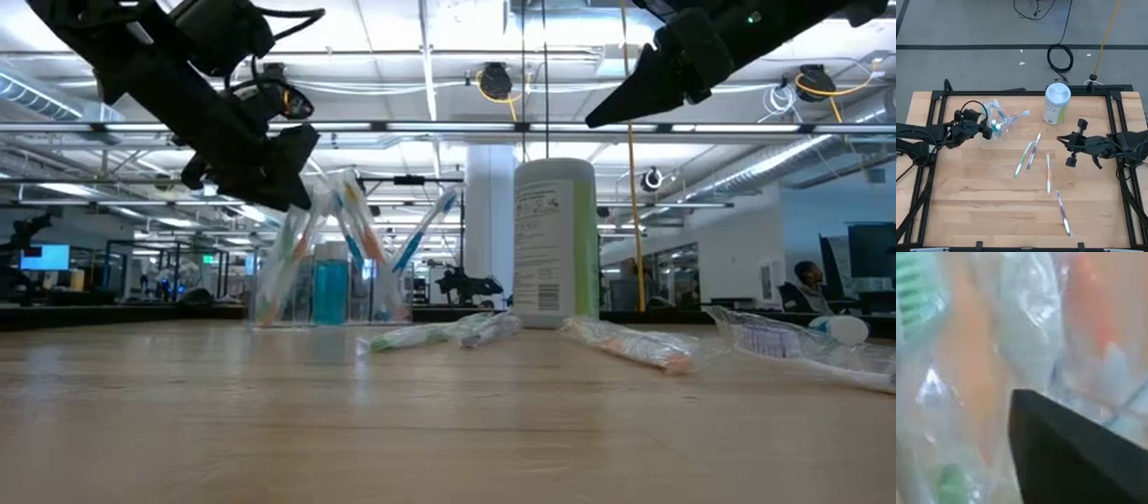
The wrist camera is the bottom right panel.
1. How far is point [1121, 465] from where the picture was taken? Round it. Use a full sentence.
Point [1121, 465] has a depth from the camera of 8 centimetres.
2. Let me know the depth of point [1054, 427]. Round it. Use a full sentence.
The scene depth at point [1054, 427] is 9 centimetres.
3. Distance of point [1038, 435] from the lens? Round it. Use a full sentence.
From the lens, point [1038, 435] is about 10 centimetres away.
4. What's the depth of point [1066, 445] in this frame? Round it. Use a full sentence.
From the lens, point [1066, 445] is about 9 centimetres away.
